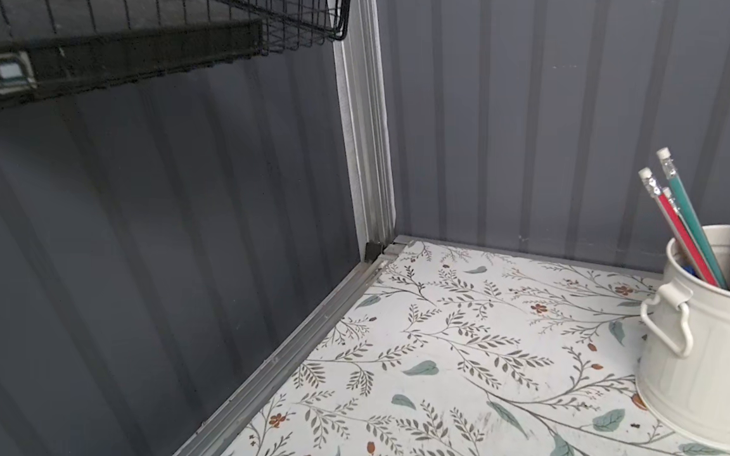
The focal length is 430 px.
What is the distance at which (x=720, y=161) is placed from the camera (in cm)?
41.6

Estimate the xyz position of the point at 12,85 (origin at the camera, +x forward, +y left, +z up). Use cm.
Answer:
(14.7, 11.5, 4.3)

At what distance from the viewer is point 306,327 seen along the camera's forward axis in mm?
485

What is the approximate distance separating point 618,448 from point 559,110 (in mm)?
326

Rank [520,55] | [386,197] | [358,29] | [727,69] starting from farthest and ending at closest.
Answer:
1. [386,197]
2. [358,29]
3. [520,55]
4. [727,69]

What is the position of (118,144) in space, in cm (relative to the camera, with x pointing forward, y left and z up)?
(32.0, 17.8, 5.5)

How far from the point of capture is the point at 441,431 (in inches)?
12.33

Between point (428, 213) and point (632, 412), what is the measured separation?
1.145 feet

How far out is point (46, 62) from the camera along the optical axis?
15.3 centimetres

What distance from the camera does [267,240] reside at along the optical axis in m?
0.46

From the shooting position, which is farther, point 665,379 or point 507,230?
point 507,230

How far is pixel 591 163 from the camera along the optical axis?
0.47 meters

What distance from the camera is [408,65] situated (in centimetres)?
53.7

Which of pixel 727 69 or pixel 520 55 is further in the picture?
pixel 520 55

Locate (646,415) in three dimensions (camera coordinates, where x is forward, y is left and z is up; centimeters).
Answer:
(30.3, -21.2, -13.2)

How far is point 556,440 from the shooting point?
295mm

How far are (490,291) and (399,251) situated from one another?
147 mm

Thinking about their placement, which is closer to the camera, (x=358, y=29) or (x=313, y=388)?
(x=313, y=388)

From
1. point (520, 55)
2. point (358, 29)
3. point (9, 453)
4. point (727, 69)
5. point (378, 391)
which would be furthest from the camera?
point (358, 29)

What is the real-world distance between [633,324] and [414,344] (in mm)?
206

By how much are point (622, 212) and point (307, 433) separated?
40.6cm

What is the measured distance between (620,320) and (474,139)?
0.826 feet

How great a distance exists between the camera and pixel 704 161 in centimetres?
42.3
